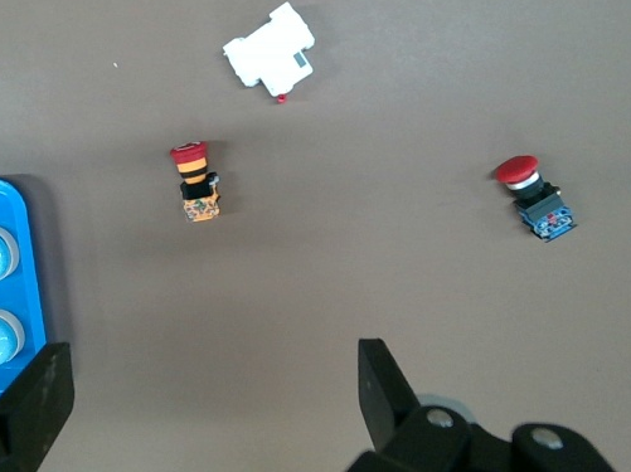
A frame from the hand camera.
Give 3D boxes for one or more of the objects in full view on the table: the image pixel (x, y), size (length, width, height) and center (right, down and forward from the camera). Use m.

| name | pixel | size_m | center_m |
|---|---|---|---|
| red-capped toy figure | [198, 188] | [0.078, 0.037, 0.032] | [-0.117, -0.057, 0.485] |

